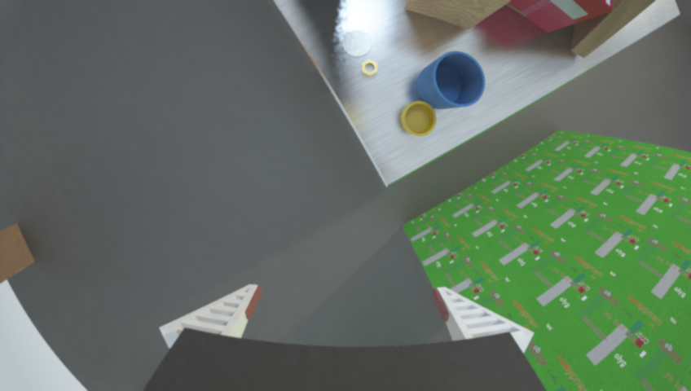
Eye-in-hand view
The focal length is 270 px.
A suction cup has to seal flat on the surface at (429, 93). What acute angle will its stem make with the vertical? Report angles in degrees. 90
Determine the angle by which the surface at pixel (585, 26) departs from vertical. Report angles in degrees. 22
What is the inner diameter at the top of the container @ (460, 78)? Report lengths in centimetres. 3.9
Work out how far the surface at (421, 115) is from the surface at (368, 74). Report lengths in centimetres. 5.8
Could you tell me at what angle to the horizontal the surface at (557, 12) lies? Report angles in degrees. 90
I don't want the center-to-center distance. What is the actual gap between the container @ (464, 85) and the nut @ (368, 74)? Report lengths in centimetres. 3.7
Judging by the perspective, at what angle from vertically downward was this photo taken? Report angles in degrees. 15
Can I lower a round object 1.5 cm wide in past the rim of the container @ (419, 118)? Yes
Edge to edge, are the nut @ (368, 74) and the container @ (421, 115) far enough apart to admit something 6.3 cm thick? No
